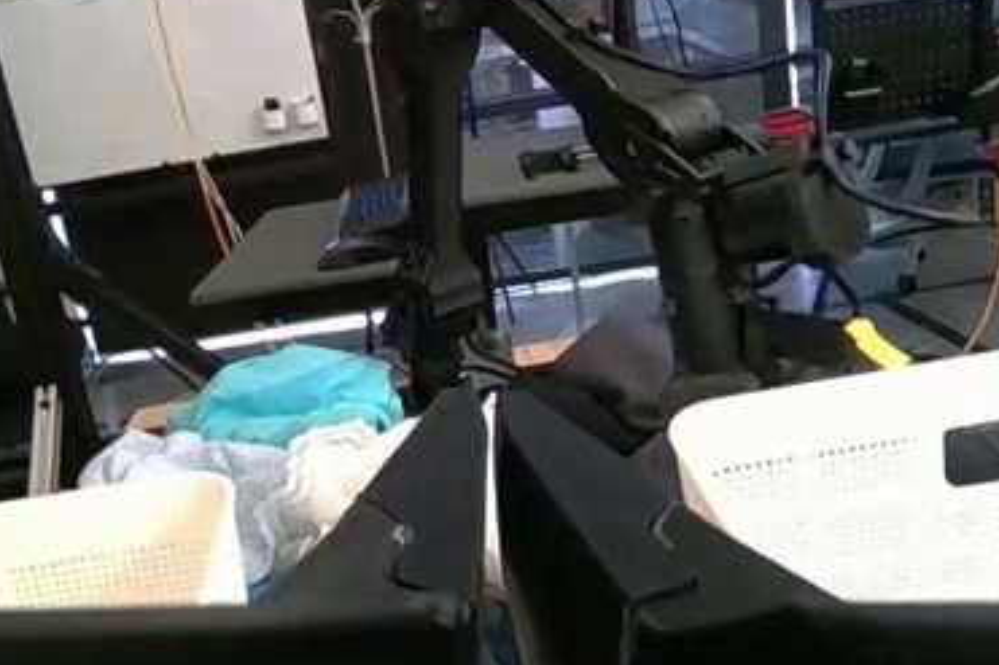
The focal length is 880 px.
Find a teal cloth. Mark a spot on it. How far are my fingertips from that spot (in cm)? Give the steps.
Where the fingertips would meet: pixel (499, 426), depth ≈ 10.9 cm
Teal cloth: pixel (292, 391), depth ≈ 78.9 cm
Forward = object depth − fingertip depth = 78.9 − 10.9 = 68.0 cm
Right of the fingertips ≈ -12.1 cm
Down from the fingertips ≈ 8.5 cm
Distance = √(forward² + right² + down²) = √(68.0² + (-12.1)² + 8.5²) = 69.6 cm
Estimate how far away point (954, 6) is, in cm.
219.0
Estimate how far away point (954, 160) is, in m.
3.141
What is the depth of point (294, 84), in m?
3.441
